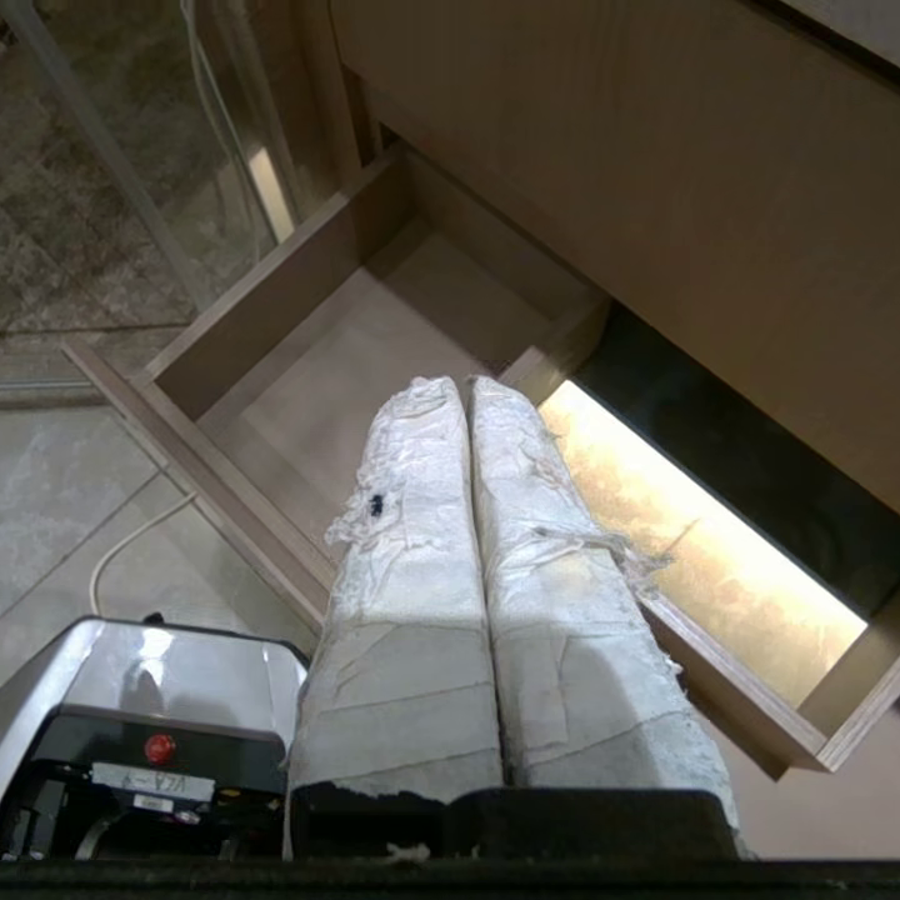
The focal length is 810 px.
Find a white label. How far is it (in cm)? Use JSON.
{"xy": [120, 776], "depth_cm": 82.9}
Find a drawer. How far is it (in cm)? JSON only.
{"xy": [409, 289], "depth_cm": 94.5}
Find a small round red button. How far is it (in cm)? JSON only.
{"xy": [159, 745], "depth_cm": 82.2}
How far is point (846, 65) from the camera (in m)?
0.37
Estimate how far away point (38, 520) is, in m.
1.19
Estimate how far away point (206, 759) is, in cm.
82.2
